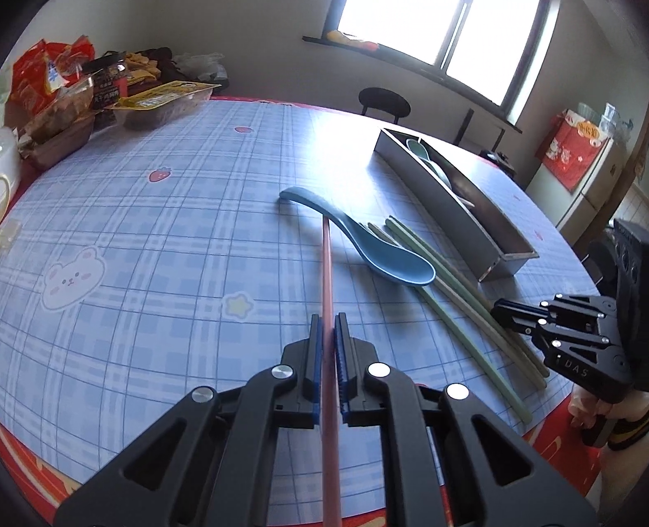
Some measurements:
Query: What's the camera's distance to the blue spoon seen at (367, 243)? Measure in centimetres. Round it. Digits only.
Result: 19
Query: Please report the distance between the lens and pixel (129, 215). Measure in centimetres. Round it. Digits only.
Result: 17
Query: how far past pixel (429, 375) is pixel (216, 121), depth-wise
Measure in centimetres. Round it. Digits only.
Result: 19
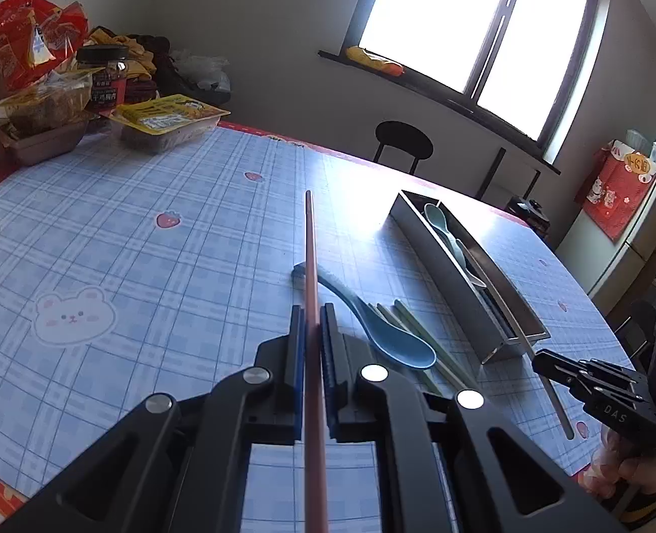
Query: What's the camera's distance to the checked tablecloth seen at (134, 244)? Measure in centimetres. Round it. Digits only.
Result: 23
Query: Please report the distance between the lens and pixel (311, 46). Measure in centimetres. Round it. Digits only.
Result: 102
Query: how far past pixel (419, 363) is pixel (536, 290), depth-wise
Measure in centimetres. Round it. Digits only.
Result: 22
